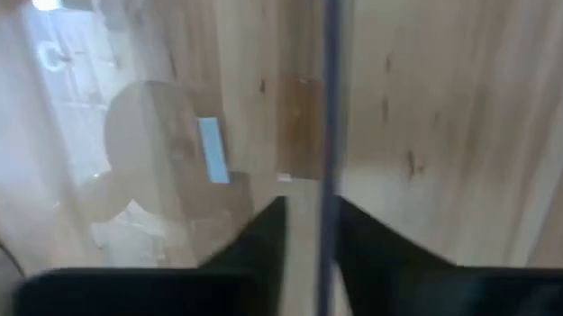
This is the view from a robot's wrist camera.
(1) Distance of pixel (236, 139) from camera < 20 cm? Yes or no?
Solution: Yes.
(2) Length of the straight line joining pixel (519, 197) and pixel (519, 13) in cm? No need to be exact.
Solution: approx 7 cm
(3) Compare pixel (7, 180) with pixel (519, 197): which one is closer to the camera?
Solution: Going with pixel (519, 197).
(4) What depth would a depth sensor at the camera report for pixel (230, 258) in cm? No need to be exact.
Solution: Approximately 6 cm.
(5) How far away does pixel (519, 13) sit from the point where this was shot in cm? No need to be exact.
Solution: I'd estimate 9 cm.
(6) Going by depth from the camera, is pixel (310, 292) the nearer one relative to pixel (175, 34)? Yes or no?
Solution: No.
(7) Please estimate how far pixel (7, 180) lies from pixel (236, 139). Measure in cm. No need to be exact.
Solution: Around 18 cm.
